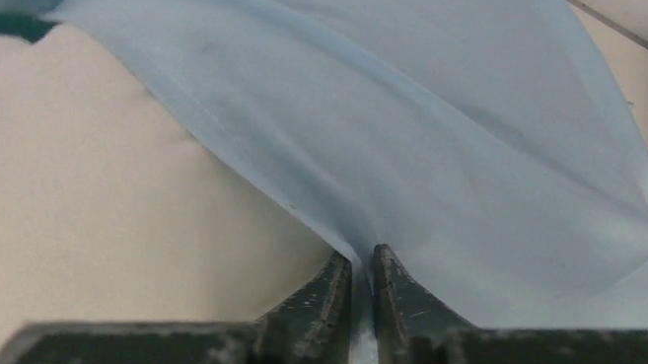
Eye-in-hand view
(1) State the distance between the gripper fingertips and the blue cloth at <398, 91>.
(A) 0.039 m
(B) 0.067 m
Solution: (B)
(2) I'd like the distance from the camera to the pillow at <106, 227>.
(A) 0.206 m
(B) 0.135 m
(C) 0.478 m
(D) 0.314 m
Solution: (B)
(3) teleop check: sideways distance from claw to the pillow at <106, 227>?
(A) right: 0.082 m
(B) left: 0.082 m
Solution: (B)
